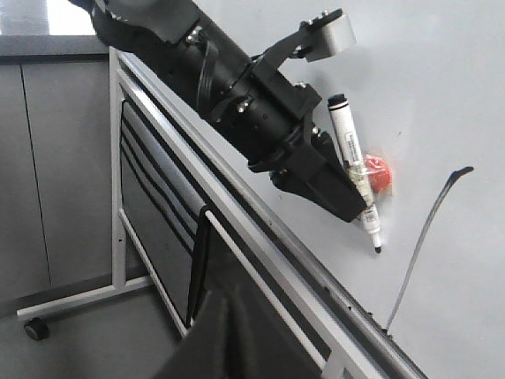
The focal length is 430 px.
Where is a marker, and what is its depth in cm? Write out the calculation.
Location: (338, 105)
Opposite edges: (335, 96), (380, 251)
Size in the image = √((380 - 335)² + (251 - 96)²) = 161 px
True size ≈ 13.3 cm
Distance = focal length × true size / size in the image = 430 × 13.3 / 161 = 35.5 cm
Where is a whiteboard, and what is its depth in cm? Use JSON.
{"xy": [425, 79], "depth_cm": 29.8}
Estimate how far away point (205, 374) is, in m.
0.07
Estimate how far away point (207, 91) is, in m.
0.29
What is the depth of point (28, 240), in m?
1.10
